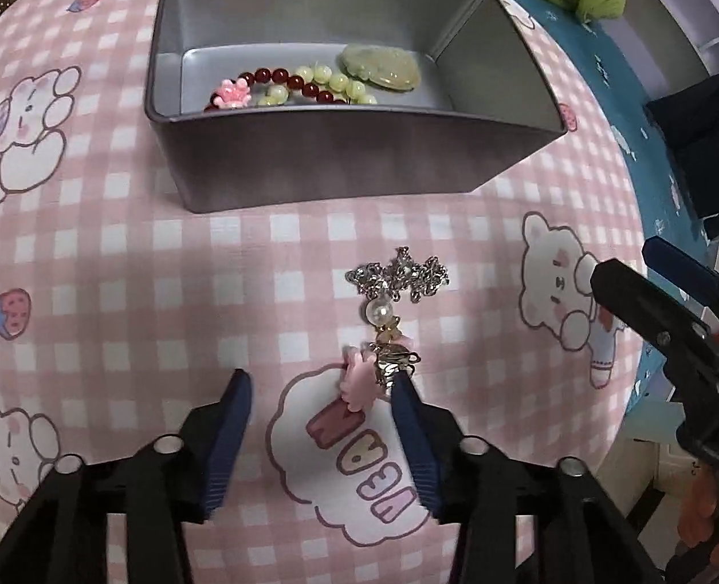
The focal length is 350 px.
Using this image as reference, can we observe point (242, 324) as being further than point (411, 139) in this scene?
Yes

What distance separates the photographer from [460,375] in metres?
0.157

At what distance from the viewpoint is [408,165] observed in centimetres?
12.4

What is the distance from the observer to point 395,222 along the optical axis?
155 millimetres

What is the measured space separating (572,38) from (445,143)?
0.318m

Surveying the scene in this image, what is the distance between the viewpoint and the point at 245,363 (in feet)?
0.421

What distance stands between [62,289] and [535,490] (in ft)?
0.574

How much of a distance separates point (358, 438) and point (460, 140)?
0.397 ft

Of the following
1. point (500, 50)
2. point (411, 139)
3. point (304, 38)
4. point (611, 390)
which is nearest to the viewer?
point (411, 139)

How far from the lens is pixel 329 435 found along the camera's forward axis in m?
0.135

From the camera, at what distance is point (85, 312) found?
4.28 inches

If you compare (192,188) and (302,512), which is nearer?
(192,188)

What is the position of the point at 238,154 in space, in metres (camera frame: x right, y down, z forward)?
(-0.034, -0.039, 0.090)

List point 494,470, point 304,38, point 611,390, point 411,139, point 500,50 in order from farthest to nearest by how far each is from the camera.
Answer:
point 611,390
point 304,38
point 500,50
point 411,139
point 494,470

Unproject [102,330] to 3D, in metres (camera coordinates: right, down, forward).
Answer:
(-0.100, 0.015, 0.111)

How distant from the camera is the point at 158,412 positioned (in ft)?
0.377

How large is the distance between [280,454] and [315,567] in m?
0.064

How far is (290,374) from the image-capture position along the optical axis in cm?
13.3

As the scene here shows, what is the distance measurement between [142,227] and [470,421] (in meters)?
0.170

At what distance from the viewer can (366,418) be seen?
5.55 inches

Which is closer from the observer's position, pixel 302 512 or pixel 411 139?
pixel 411 139

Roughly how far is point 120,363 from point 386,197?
0.438 ft

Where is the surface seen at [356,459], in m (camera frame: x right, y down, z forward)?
(0.000, 0.071, 0.138)
